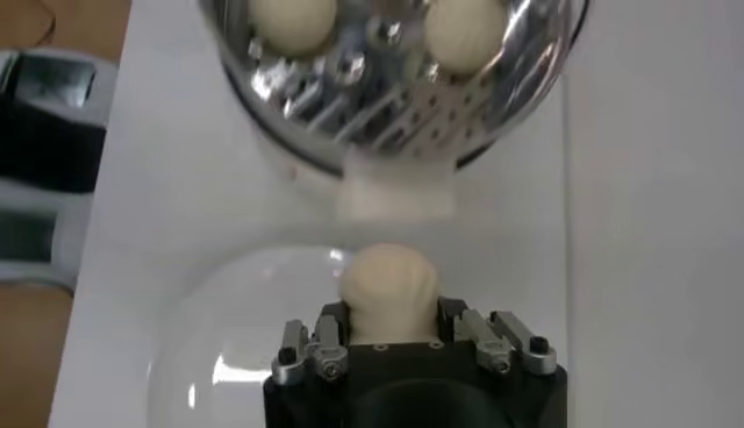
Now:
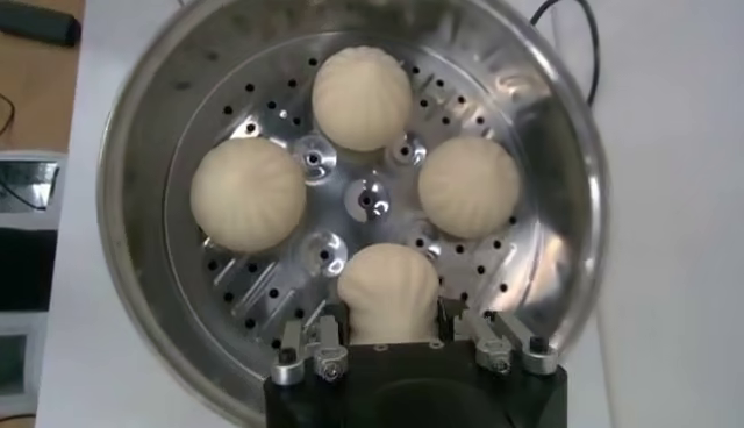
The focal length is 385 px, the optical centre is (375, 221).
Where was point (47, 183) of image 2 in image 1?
[82, 86]
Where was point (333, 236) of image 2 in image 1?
[354, 56]
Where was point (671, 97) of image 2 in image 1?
[658, 38]
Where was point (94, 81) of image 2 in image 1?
out of view
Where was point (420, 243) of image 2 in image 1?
[423, 73]
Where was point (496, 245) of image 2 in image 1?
[484, 83]
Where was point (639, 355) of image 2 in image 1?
[601, 247]
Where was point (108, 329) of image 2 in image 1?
[154, 151]
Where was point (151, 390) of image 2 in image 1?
[185, 204]
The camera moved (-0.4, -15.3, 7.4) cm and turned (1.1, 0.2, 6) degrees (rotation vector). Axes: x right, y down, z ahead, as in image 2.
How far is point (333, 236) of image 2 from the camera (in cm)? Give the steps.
In image 1: (354, 56)
Lens distortion: small
Without the rotation = (354, 56) rotated by (-1.1, -0.2, -6) degrees = (336, 68)
Shift in y = 68 − 236 = -168 px
Pixels from centre = 68 − 221 = -153 px
Depth = (focal length × move down − pixels from centre × move ahead) / shift = (385 × (-15.3) − (-153) × 7.4) / (-168) = (-5890.5 − (-1132.2)) / (-168) = -4758.3 / (-168) = 28.3 cm
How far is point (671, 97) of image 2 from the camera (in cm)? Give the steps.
In image 1: (658, 38)
Lens distortion: small
Without the rotation = (658, 38) rotated by (-1.1, -0.2, -6) degrees = (633, 19)
Shift in y = 19 − 97 = -78 px
Pixels from centre = 19 − 221 = -202 px
Depth = (focal length × move down − pixels from centre × move ahead) / shift = (385 × (-15.3) − (-202) × 7.4) / (-78) = (-5890.5 − (-1494.8)) / (-78) = -4395.7 / (-78) = 56.4 cm
